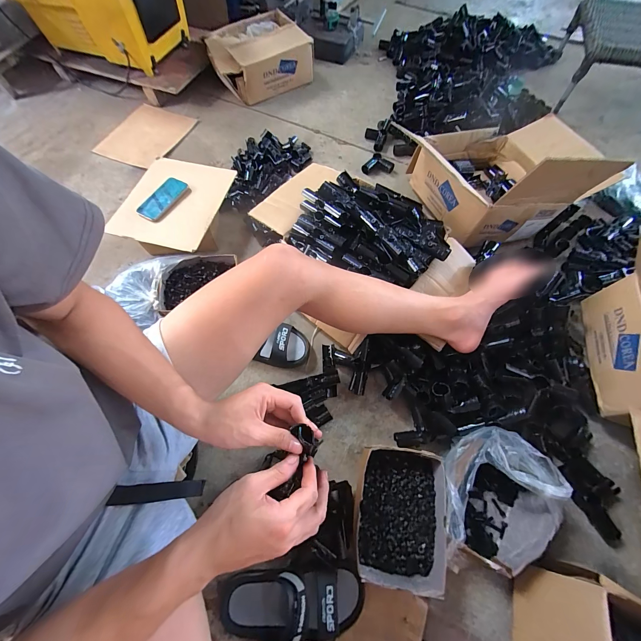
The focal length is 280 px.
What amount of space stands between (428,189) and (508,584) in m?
0.928

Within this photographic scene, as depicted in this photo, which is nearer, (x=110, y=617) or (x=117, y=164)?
(x=110, y=617)

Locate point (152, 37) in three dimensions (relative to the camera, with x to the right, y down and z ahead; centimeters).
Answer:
(-67.0, -112.8, 112.0)

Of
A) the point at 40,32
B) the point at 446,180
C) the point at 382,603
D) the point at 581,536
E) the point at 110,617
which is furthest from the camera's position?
the point at 40,32

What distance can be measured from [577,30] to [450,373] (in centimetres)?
151.5

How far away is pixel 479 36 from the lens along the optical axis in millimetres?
1117

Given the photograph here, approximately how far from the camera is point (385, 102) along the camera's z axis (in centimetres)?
108.6

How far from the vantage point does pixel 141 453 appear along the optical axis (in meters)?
0.397

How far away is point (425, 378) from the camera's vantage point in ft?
2.039

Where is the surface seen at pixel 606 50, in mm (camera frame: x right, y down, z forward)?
(904, -854, 886)

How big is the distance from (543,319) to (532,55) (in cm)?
133.9

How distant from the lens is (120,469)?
1.050 ft

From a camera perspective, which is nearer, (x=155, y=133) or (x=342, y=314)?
(x=342, y=314)

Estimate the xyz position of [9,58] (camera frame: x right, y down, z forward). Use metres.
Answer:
(-1.309, -1.103, 1.183)

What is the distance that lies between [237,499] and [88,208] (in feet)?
1.079

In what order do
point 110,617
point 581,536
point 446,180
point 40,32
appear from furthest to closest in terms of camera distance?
1. point 40,32
2. point 446,180
3. point 581,536
4. point 110,617

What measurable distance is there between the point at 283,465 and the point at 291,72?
1356mm

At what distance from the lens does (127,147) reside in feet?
3.394

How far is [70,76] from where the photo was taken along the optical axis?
1.207 meters

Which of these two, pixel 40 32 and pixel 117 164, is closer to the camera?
pixel 117 164

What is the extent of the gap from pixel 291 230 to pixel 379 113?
2.371ft

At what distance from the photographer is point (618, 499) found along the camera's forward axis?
57.1 centimetres

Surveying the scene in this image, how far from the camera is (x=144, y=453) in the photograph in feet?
1.310
